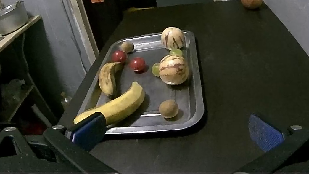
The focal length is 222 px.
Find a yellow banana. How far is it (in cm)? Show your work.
Pixel: (118, 106)
Edge pixels: (106, 102), (119, 122)
Span in pixels = √((119 - 106)² + (122 - 102)²) = 24 px
Real span ≈ 3.6 cm
Distance from the camera = focal length · real span / span in pixels = 222 · 3.6 / 24 = 33.3 cm
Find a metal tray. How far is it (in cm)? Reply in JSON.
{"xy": [199, 94], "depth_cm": 34.3}
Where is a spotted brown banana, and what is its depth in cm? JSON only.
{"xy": [108, 77], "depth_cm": 38.9}
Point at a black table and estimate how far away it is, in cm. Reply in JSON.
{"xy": [263, 64], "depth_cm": 40.4}
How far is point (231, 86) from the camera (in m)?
0.37
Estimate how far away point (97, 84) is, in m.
0.41
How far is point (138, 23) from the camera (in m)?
0.67
